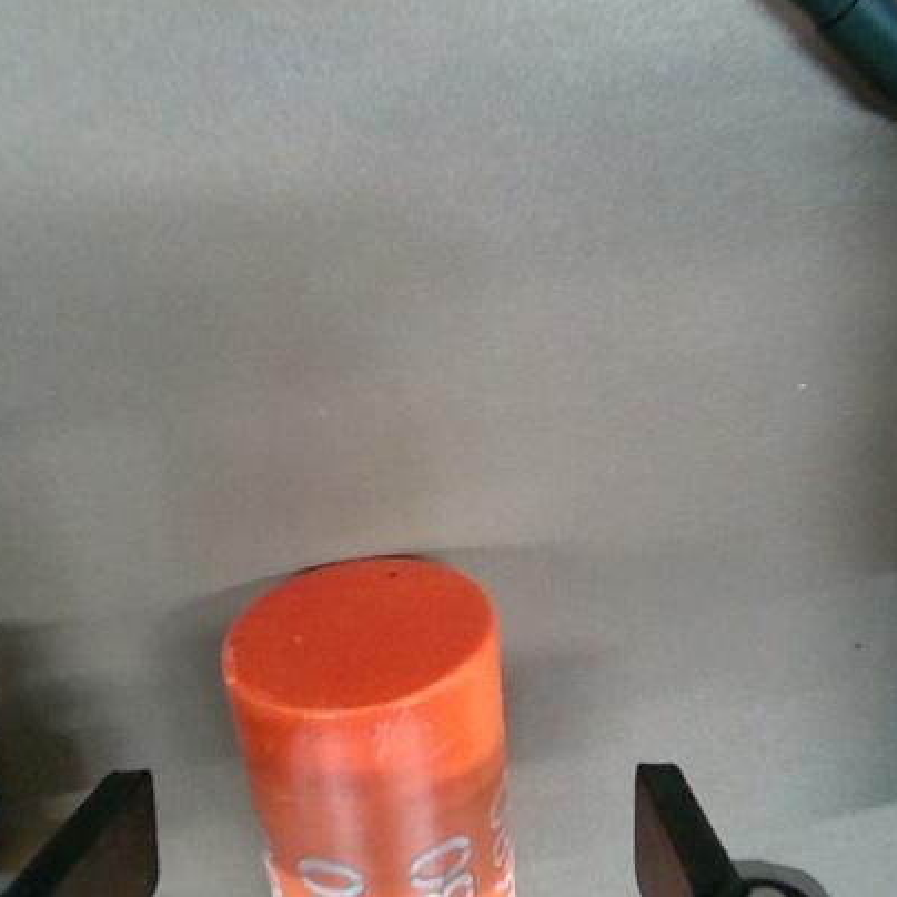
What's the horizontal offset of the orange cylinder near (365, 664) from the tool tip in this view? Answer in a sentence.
Taken left-right from the claw, the orange cylinder near (365, 664) is located 0.4 centimeters left.
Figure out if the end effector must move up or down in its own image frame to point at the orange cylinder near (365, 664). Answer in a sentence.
In the wrist camera image, pointing straight at the orange cylinder near (365, 664) requires the gripper to move up.
